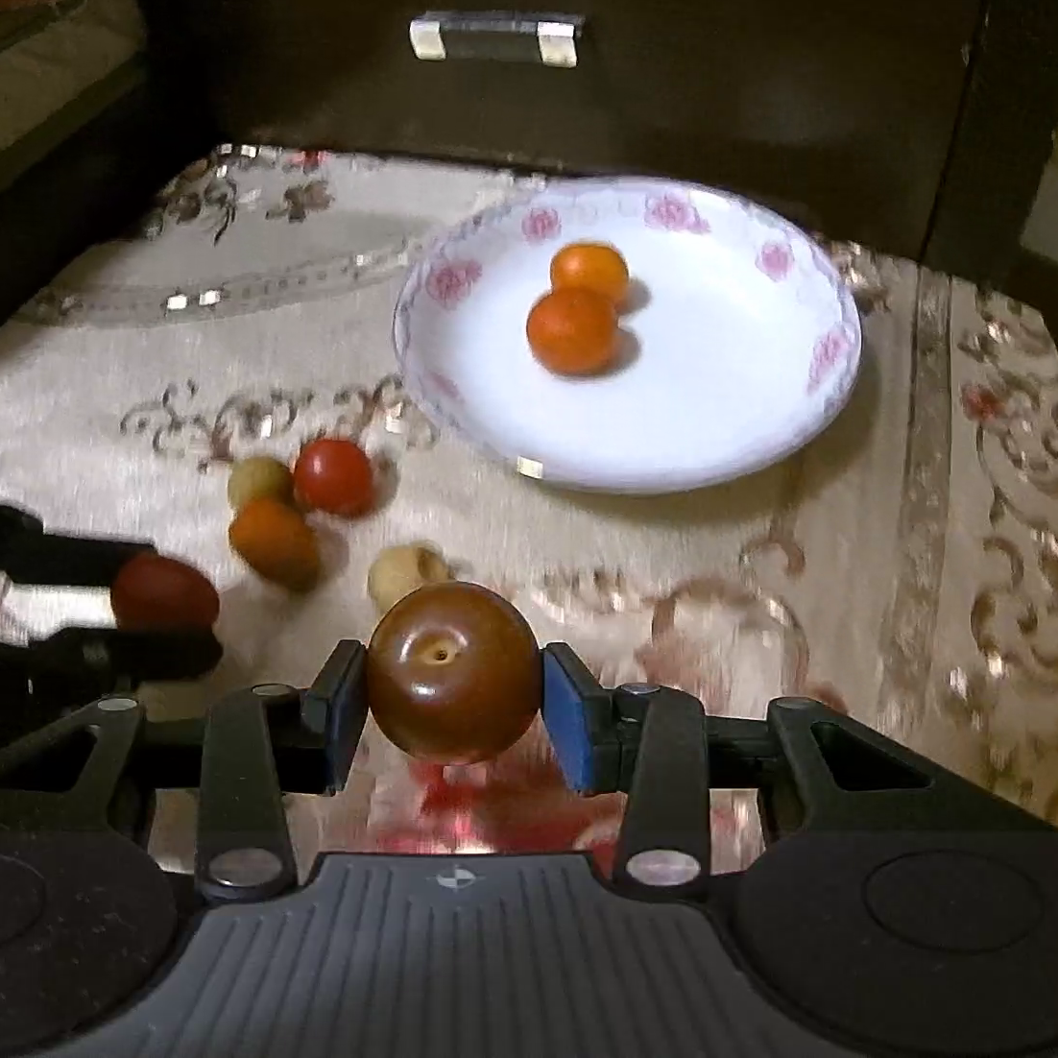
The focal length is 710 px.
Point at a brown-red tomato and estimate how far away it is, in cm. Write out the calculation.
Location: (449, 671)
Opposite edges: (454, 581), (454, 763)
Size in the image = 763 - 581 = 182 px
Actual size: about 3.5 cm
Depth = focal length * actual size / size in the image = 710 * 3.5 / 182 = 13.7 cm
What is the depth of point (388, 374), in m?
0.299
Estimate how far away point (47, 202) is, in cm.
38.7
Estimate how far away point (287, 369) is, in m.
0.310
